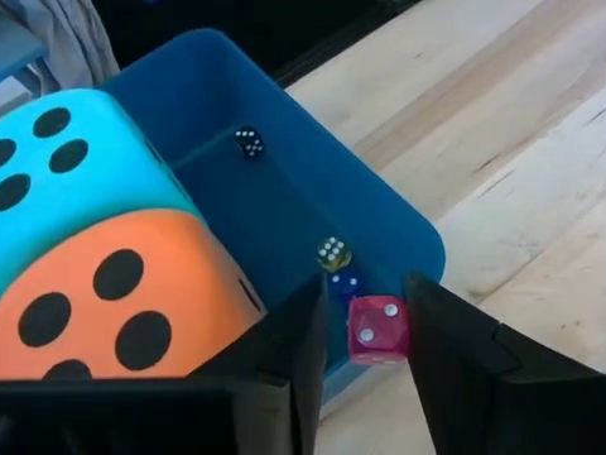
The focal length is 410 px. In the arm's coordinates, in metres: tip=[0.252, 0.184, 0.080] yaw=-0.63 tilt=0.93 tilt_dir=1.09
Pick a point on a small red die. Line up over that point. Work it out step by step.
Small red die: pixel (378, 311)
Where the gripper would land: (371, 295)
Gap right in the picture: about 0.003 m
Gap up in the picture: about -0.007 m
Picture right, in the arm's axes = (cos(yaw), sin(yaw)) = (cos(-0.63), sin(-0.63)) = (0.808, -0.589)
Picture up, in the arm's axes = (-sin(yaw), cos(yaw)) = (0.589, 0.808)
Move = gap right * picture right + gap up * picture up = 0.003 * (0.808, -0.589) + (-0.007) * (0.589, 0.808) = (-0.002, -0.007) m
Target = tip + move = (0.252, 0.184) + (-0.002, -0.007) = (0.250, 0.177) m
Distance to move = sqrt((-0.002)^2 + (-0.007)^2) = 0.007 m
Already lined up (within 0.02 m)? 0.007 < 0.02, so yes
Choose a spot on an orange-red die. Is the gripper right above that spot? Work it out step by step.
Orange-red die: pixel (134, 301)
Where the gripper would land: (371, 295)
Gap right in the picture: about -0.072 m
Gap up in the picture: about 0.004 m
Picture right, in the arm's axes = (cos(yaw), sin(yaw)) = (cos(-0.63), sin(-0.63)) = (0.808, -0.589)
Picture up, in the arm's axes = (-sin(yaw), cos(yaw)) = (0.589, 0.808)
Move = gap right * picture right + gap up * picture up = -0.072 * (0.808, -0.589) + 0.004 * (0.589, 0.808) = (-0.056, 0.046) m
Target = tip + move = (0.252, 0.184) + (-0.056, 0.046) = (0.196, 0.230) m
Distance to move = sqrt((-0.056)^2 + 0.046^2) = 0.072 m
Lined up (within 0.02 m)? 0.072 >= 0.02, so no
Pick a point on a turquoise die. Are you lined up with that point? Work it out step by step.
Turquoise die: pixel (61, 168)
Where the gripper would land: (371, 295)
Gap right in the picture: about -0.117 m
Gap up in the picture: about 0.060 m
Picture right, in the arm's axes = (cos(yaw), sin(yaw)) = (cos(-0.63), sin(-0.63)) = (0.808, -0.589)
Picture up, in the arm's axes = (-sin(yaw), cos(yaw)) = (0.589, 0.808)
Move = gap right * picture right + gap up * picture up = -0.117 * (0.808, -0.589) + 0.060 * (0.589, 0.808) = (-0.059, 0.117) m
Target = tip + move = (0.252, 0.184) + (-0.059, 0.117) = (0.193, 0.301) m
Distance to move = sqrt((-0.059)^2 + 0.117^2) = 0.131 m
Lined up (within 0.02 m)? 0.131 >= 0.02, so no
